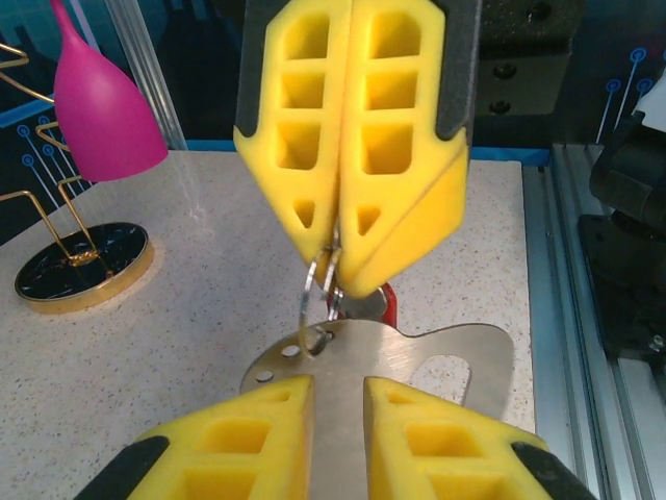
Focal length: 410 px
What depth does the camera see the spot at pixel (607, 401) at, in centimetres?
29.6 centimeters
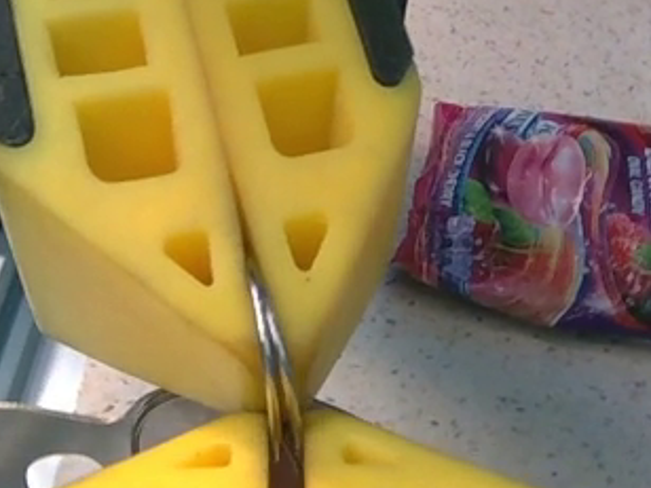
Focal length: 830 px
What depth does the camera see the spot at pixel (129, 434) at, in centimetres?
10.4 centimeters
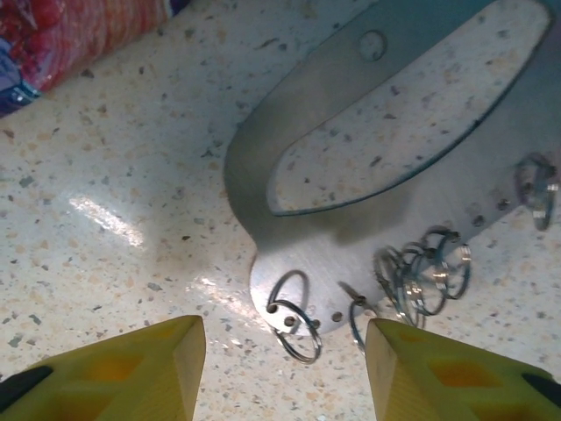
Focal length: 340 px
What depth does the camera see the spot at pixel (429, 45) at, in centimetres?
10.1 centimeters
